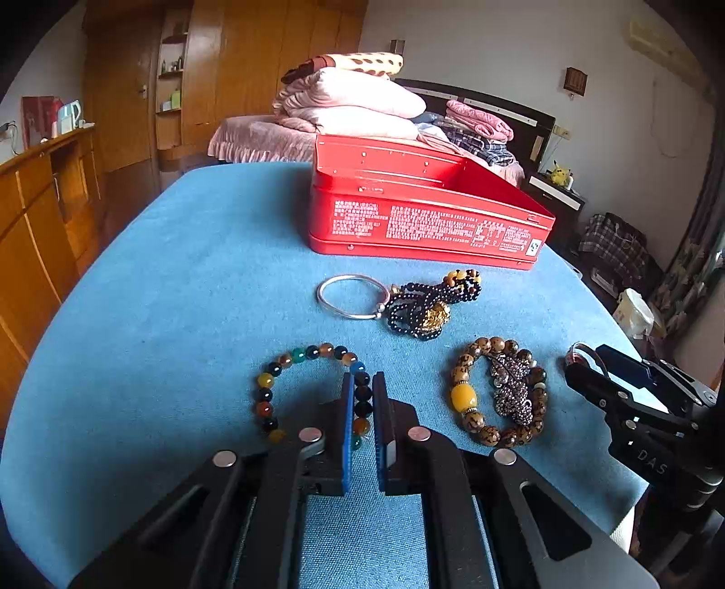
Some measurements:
If you measured from the camera, would point (547,106) or point (490,412) be closer? Point (490,412)
I want to know how far point (281,383) is from the camera. A rough figure will do. 5 inches
Which is the far one, point (289,355) or point (244,470)? Point (289,355)
Using depth, how far is point (490,412) from point (547,106)? A rough figure will do. 108 inches
Estimate the distance between the camera and point (255,325). A rough figure will do. 6 inches
